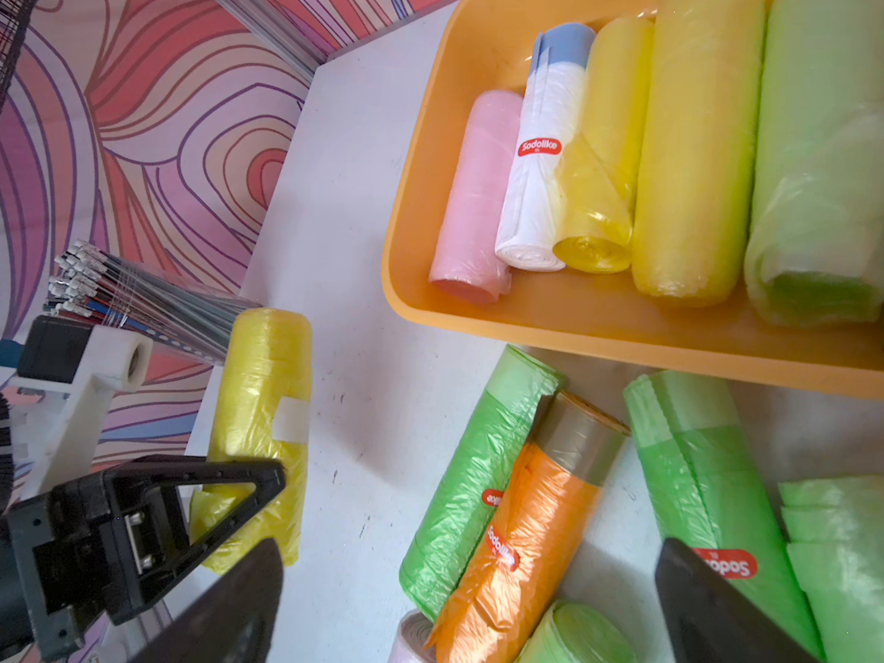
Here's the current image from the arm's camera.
how far do the fingers have to go forward to get to the shallow orange-yellow plastic storage box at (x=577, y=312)
(Unit: inches) No need to be exact. Number only. 7
To point directly at the orange roll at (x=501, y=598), which way does the arm need to shift in the wrist camera view, upward or downward? down
Do you need to move left to be aligned with the orange roll? Answer yes or no. No.
do i go right to grab the shallow orange-yellow plastic storage box? Answer yes or no. Yes.
Would the gripper still be short of the orange roll after advancing 5 inches in the direction it points? Answer yes or no. No.
